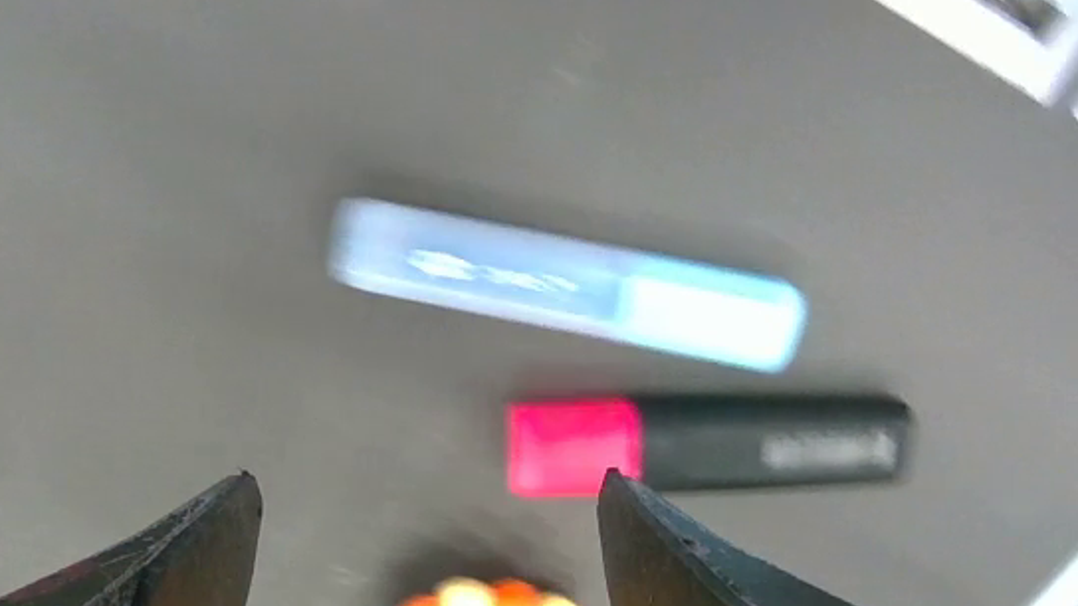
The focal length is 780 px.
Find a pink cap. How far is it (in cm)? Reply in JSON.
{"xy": [563, 442], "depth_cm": 20.9}
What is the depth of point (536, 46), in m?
0.193
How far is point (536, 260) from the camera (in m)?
0.198
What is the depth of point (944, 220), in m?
0.197
